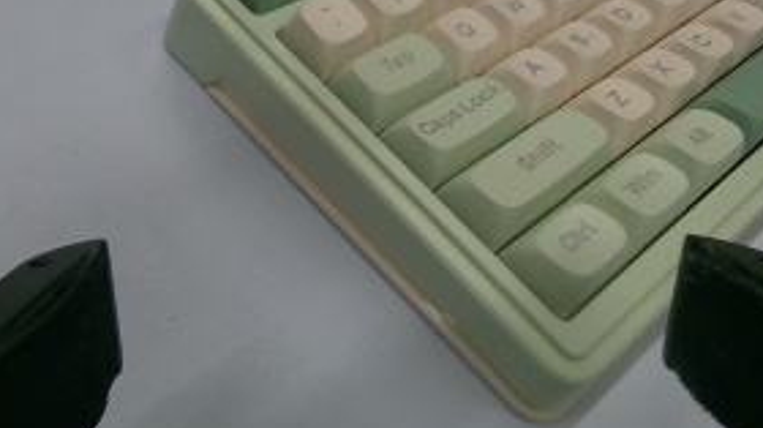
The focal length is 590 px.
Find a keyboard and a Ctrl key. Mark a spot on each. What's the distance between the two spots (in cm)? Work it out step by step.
Keyboard: at (543, 83), depth ≈ 14.0 cm
Ctrl key: at (568, 254), depth ≈ 11.5 cm
Difference across the image ≈ 4.0 cm
Depth difference = 14.0 - 11.5 = 2.5 cm
Total distance = √(difference across the image² + depth difference²) = √(4.0² + 2.5²) = 4.7 cm
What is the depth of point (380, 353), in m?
0.131
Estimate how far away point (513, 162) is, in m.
0.127
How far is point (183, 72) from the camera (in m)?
0.178
